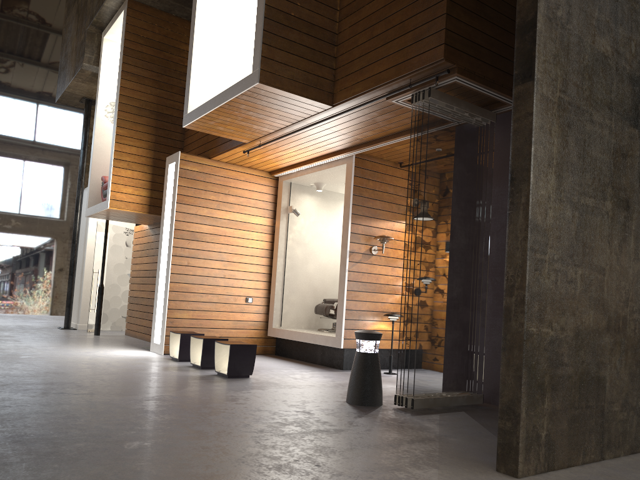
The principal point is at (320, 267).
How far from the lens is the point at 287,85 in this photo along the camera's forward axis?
225 inches

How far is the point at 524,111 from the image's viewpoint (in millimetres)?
3328

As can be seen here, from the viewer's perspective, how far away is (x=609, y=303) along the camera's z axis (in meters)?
3.75

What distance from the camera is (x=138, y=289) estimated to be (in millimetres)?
11009

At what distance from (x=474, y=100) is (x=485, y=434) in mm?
3270

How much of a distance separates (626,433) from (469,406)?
5.77 feet

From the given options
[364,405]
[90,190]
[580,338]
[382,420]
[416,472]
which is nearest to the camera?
[416,472]

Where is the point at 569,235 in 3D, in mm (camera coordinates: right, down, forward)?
(1565, -199, 3479)

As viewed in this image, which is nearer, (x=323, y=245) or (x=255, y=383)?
(x=255, y=383)

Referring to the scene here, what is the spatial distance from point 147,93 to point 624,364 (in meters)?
8.27

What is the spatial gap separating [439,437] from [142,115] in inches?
297

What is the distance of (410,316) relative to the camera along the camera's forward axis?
16.9 ft

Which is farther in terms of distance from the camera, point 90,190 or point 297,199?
point 90,190

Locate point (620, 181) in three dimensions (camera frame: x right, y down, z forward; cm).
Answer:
(209, -60, 386)

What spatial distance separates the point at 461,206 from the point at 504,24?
1.75 metres

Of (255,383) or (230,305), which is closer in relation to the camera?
(255,383)

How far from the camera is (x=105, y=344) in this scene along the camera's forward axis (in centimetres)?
932

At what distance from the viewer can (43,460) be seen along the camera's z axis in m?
2.92

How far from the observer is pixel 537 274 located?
328 cm

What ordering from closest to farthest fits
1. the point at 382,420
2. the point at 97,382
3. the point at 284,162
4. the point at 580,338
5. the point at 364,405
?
the point at 580,338
the point at 382,420
the point at 364,405
the point at 97,382
the point at 284,162

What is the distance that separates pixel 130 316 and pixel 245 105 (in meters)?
6.62

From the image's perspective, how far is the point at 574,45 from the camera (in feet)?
11.6

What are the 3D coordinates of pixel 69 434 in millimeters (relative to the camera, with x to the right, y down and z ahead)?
(-1573, 1043, 3469)
